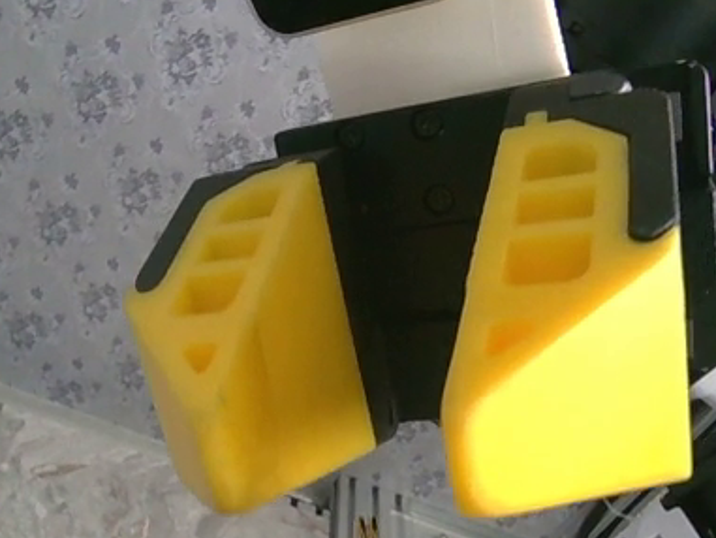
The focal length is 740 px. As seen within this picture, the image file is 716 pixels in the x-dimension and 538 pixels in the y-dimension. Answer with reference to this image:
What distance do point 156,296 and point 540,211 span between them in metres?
0.057

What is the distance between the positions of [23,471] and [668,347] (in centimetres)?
66.4

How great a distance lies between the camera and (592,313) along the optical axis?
8.2 centimetres

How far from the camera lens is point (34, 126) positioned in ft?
2.089

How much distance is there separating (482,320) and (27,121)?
63.7cm

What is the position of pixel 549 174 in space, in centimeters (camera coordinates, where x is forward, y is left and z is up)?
(11.4, -2.9, 1.4)

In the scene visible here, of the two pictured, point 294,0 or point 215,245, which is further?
point 294,0

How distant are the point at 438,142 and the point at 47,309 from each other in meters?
0.667

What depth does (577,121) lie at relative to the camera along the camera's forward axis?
0.118m

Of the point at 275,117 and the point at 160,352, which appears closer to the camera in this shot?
the point at 160,352

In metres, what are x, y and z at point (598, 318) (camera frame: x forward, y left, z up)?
(0.083, -0.027, -0.006)

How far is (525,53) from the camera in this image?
0.145 meters

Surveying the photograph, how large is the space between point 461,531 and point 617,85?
0.794 metres

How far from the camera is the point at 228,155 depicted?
64.9cm

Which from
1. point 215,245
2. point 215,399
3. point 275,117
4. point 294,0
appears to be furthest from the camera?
point 275,117

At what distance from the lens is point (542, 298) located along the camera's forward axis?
0.283 ft

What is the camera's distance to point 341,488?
809mm

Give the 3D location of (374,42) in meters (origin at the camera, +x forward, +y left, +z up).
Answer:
(0.150, -0.003, 0.044)

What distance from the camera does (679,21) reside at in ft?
0.636

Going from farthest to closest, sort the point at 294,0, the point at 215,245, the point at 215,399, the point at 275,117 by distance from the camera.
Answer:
the point at 275,117 → the point at 294,0 → the point at 215,245 → the point at 215,399

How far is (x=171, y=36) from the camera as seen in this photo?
601 mm

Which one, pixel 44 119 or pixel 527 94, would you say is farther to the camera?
pixel 44 119
